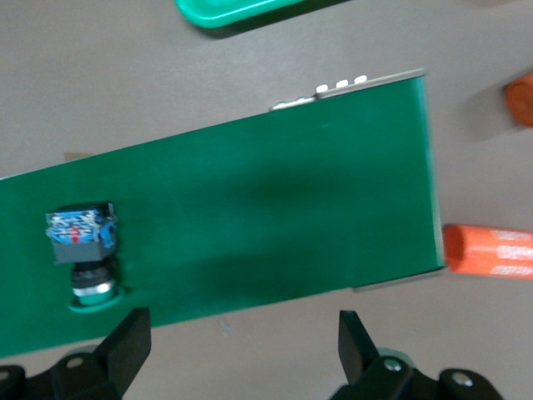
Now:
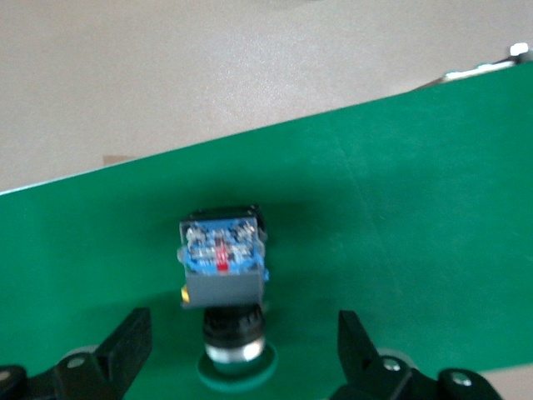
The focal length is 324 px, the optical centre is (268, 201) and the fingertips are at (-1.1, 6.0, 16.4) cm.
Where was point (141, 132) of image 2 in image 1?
[92, 135]
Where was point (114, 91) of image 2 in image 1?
[71, 105]
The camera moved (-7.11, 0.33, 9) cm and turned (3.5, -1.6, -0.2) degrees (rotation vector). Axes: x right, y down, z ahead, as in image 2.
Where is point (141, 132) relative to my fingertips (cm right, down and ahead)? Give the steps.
Match in image 1: (92, 135)
Lens distortion: small
Corrected for the turn = (92, 135) rotated by (-3.5, 1.6, 0.2) degrees = (105, 156)
Parallax in x = 105 - 141 = -36 px
Pixels from centre = 105 - 268 = -163 px
Depth = (focal length · move right - pixels from centre · move ahead) / parallax = (324 · (-7.11) - (-163) · 9) / (-36) = (-2303.64 - (-1467)) / (-36) = -836.64 / (-36) = 23.2 cm
Right of the camera = (x - centre x) · depth / focal length = (141 - 268) · 23.2 / 324 = -9.1 cm
Down from the camera = (y - centre y) · depth / focal length = (132 - 201) · 23.2 / 324 = -4.9 cm
From the fingertips = (right, down, depth) - fingertips = (-9.1, -4.9, 23.2) - (-1.1, 6.0, 16.4) = (-8.0, -10.9, 6.8) cm
Would the fingertips close on that exact spot? no
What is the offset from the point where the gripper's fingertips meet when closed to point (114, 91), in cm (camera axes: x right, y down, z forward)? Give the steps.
Match in image 1: (71, 105)
Lens distortion: small
Corrected for the turn = (71, 105) rotated by (-3.5, 1.6, 0.2) degrees = (86, 127)
Parallax in y = 127 - 91 = 36 px
Pixels from centre = 127 - 201 = -74 px
Depth = (focal length · move down - pixels from centre · move ahead) / parallax = (324 · 0.33 - (-74) · 9) / 36 = (106.92 - (-666)) / 36 = 772.92 / 36 = 21.5 cm
Right of the camera ≈ -10.4 cm
Down from the camera ≈ -7.4 cm
From the fingertips = (right, down, depth) - fingertips = (-10.4, -7.4, 21.5) - (-1.1, 6.0, 16.4) = (-9.3, -13.4, 5.1) cm
Would the fingertips close on that exact spot? no
